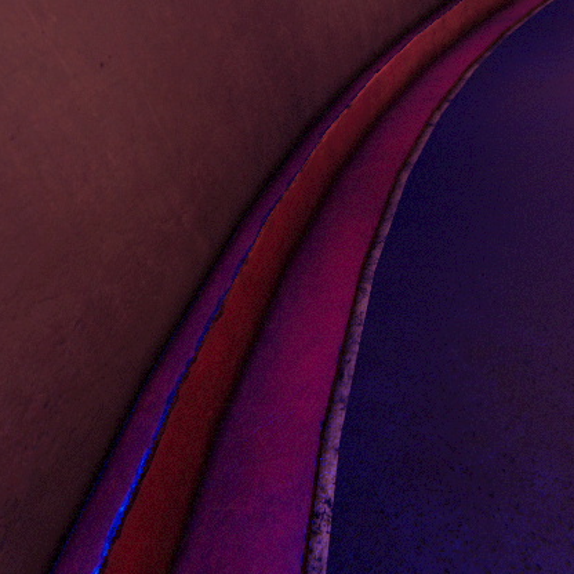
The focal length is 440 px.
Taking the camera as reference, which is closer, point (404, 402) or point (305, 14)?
point (404, 402)

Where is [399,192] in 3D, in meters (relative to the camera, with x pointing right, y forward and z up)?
(2.76, 10.53, 2.32)

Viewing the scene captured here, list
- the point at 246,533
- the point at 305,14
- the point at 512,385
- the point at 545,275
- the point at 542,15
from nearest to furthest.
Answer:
the point at 246,533
the point at 512,385
the point at 545,275
the point at 305,14
the point at 542,15

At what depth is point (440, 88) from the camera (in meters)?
14.1

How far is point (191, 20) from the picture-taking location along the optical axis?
7192mm

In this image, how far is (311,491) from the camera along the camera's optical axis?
5.79 metres

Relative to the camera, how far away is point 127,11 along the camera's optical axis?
598 centimetres

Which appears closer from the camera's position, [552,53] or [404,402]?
[404,402]

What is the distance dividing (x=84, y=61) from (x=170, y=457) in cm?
501

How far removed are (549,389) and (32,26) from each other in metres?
7.66

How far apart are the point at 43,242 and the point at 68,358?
1.31 m

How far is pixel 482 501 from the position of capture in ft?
17.1

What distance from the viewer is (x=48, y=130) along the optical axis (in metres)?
4.90

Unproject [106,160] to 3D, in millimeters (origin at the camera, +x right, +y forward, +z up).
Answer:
(-2287, 5658, 1627)

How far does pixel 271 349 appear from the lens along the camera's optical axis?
307 inches

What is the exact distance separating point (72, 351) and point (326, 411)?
351cm

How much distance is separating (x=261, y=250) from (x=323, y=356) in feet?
7.78

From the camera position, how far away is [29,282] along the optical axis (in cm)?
468

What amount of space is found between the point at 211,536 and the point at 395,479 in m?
2.42

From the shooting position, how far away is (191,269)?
23.9ft

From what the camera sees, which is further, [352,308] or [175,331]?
[352,308]

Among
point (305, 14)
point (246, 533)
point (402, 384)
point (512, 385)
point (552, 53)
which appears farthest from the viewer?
point (552, 53)

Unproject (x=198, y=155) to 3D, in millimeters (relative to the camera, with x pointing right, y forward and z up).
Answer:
(-1502, 7488, 2265)
